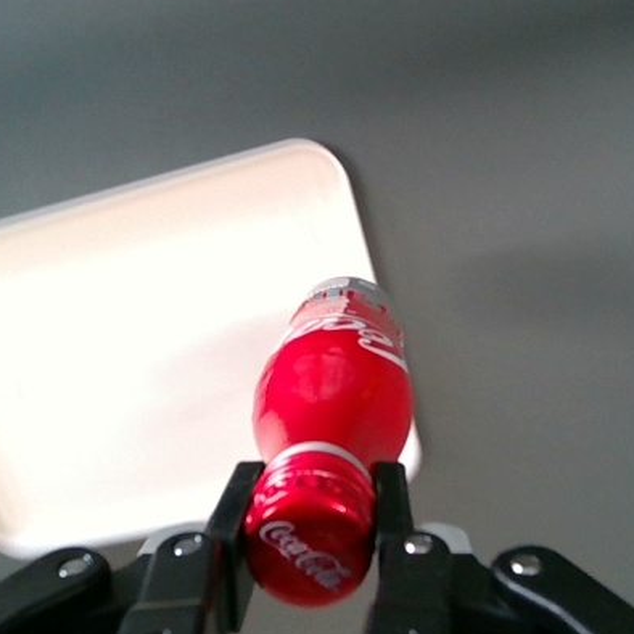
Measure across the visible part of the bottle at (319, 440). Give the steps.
True span ≈ 4.0 cm
Endpoints: (254, 435), (402, 448)
Apparent span = √((402 - 254)² + (448 - 435)²) = 149 px
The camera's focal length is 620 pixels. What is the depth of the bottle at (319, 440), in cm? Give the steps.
Distance = focal length × true span / apparent span = 620 × 4.0 / 149 = 16.6 cm
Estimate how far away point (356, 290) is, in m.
0.238
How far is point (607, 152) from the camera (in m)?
0.419
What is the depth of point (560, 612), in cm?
9.0
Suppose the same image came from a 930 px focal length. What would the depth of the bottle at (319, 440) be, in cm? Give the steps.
Distance = focal length × true span / apparent span = 930 × 4.0 / 149 = 25.0 cm
